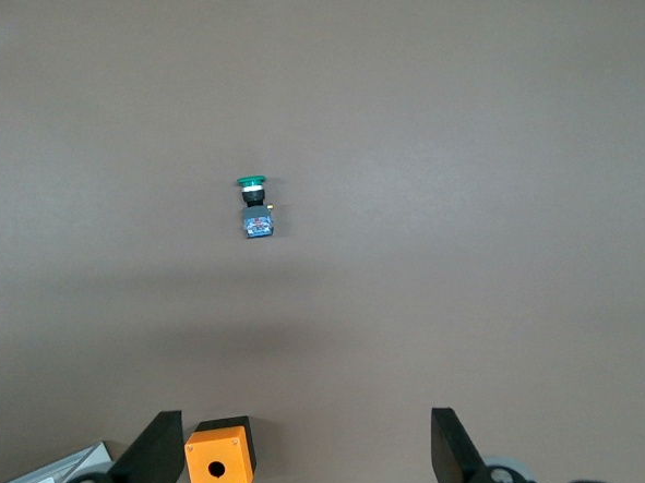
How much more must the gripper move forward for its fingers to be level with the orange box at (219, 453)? about 35.4 centimeters
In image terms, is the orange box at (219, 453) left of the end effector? yep
